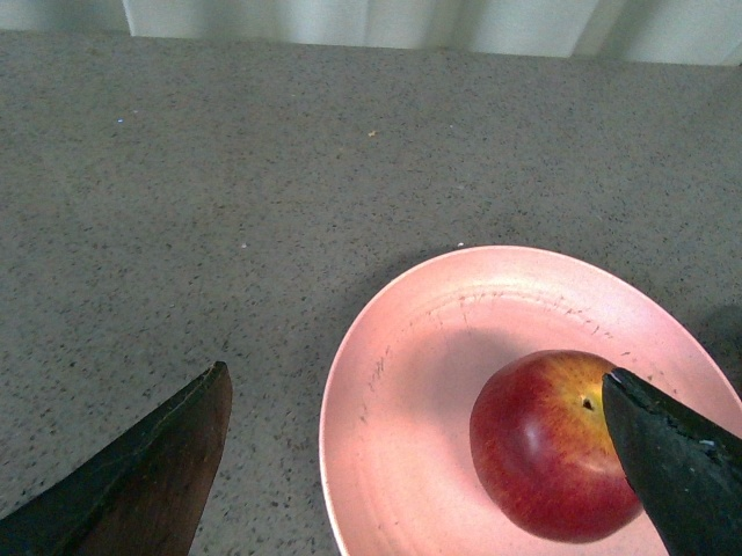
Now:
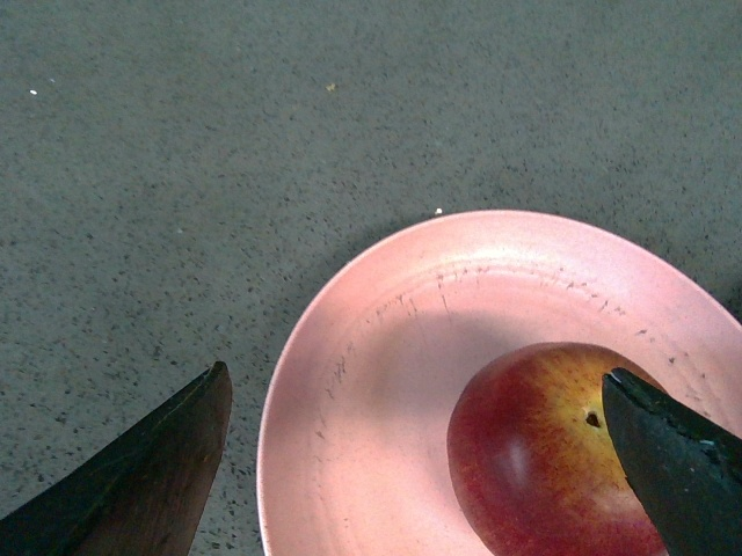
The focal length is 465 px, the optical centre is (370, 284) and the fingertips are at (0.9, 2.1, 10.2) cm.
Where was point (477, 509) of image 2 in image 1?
[495, 474]
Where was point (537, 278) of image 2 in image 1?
[541, 304]
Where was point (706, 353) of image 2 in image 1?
[678, 373]
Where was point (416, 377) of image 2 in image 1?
[441, 376]
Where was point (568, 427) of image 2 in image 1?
[569, 407]
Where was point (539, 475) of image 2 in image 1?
[547, 442]
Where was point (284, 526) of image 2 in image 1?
[336, 488]
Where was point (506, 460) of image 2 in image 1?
[520, 433]
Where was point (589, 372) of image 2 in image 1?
[585, 370]
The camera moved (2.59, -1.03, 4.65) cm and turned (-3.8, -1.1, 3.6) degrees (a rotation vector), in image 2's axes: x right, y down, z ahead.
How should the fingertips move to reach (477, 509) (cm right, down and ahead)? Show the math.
Match in image 1: (495, 474)
Lens distortion: small
With the camera's turn undone = (495, 474) rotated by (3.8, 1.1, -3.6) degrees = (512, 432)
Parallax in y = 432 - 509 = -77 px
Pixels from centre = 432 - 284 = 148 px
Depth = (focal length × move down - pixels from centre × move ahead) / parallax = (465 × (-1.03) - 148 × 4.65) / (-77) = (-478.95 - 688.2) / (-77) = -1167.15 / (-77) = 15.2 cm
Right of the camera = (x - centre x) × depth / focal length = (477 - 370) × 15.2 / 465 = 3.5 cm
Down from the camera = (y - centre y) × depth / focal length = (509 - 284) × 15.2 / 465 = 7.4 cm
From the fingertips = (right, down, depth) - fingertips = (3.5, 7.4, 15.2) - (0.9, 2.1, 10.2) = (2.6, 5.3, 5.0) cm
Between the fingers? no
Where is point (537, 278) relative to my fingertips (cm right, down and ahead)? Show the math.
Match in image 1: (541, 304)
Lens distortion: small
With the camera's turn undone = (541, 304) rotated by (3.8, 1.1, -3.6) degrees = (551, 262)
Parallax in y = 262 - 278 = -16 px
Pixels from centre = 262 - 284 = -22 px
Depth = (focal length × move down - pixels from centre × move ahead) / parallax = (465 × (-1.03) - (-22) × 4.65) / (-16) = (-478.95 - (-102.3)) / (-16) = -376.65 / (-16) = 23.5 cm
Right of the camera = (x - centre x) × depth / focal length = (537 - 370) × 23.5 / 465 = 8.4 cm
Down from the camera = (y - centre y) × depth / focal length = (278 - 284) × 23.5 / 465 = -0.3 cm
From the fingertips = (right, down, depth) - fingertips = (8.4, -0.3, 23.5) - (0.9, 2.1, 10.2) = (7.5, -2.4, 13.3) cm
Between the fingers? no
